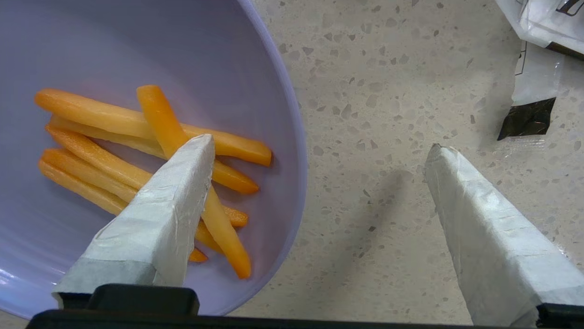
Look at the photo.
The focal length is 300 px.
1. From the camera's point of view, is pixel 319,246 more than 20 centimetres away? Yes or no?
No.
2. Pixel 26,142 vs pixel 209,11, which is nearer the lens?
Pixel 209,11.
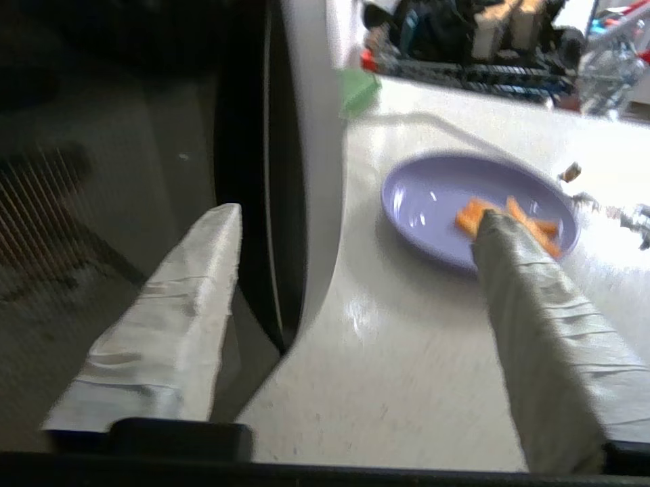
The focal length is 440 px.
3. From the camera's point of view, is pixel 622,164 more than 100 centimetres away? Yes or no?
No.
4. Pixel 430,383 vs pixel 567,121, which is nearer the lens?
Pixel 430,383.
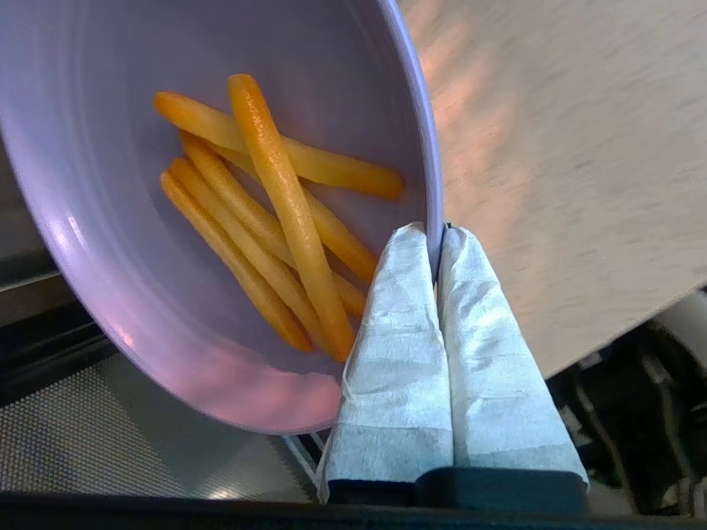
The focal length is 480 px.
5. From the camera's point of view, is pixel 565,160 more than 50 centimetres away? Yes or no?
No.
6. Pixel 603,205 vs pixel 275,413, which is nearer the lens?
Pixel 275,413.
